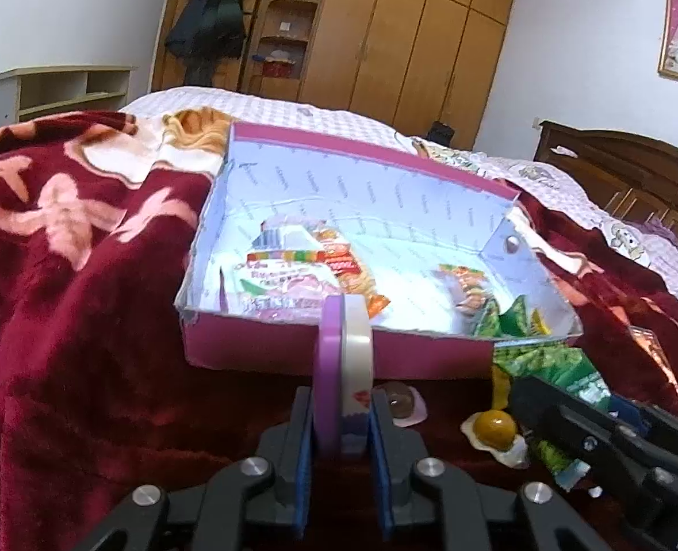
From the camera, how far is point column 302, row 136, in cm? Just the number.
26.6

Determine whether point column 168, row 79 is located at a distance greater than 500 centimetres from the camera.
No

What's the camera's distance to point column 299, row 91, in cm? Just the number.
256.8

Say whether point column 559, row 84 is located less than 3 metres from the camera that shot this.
Yes

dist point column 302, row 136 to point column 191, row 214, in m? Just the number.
0.111

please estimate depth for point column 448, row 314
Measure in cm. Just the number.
27.3

